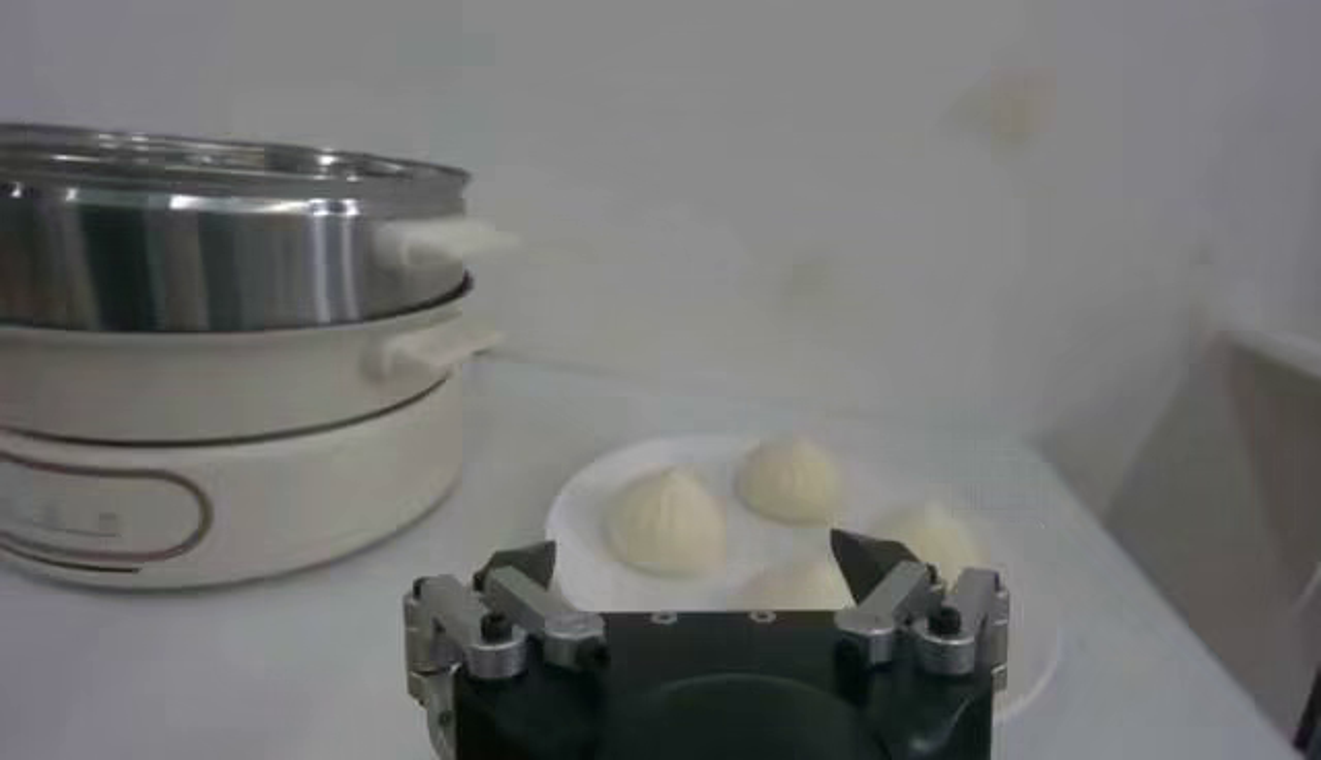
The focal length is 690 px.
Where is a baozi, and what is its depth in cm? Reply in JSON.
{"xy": [669, 521], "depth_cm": 44.2}
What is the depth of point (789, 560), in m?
0.454
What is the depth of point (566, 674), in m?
0.143
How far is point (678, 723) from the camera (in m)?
0.124
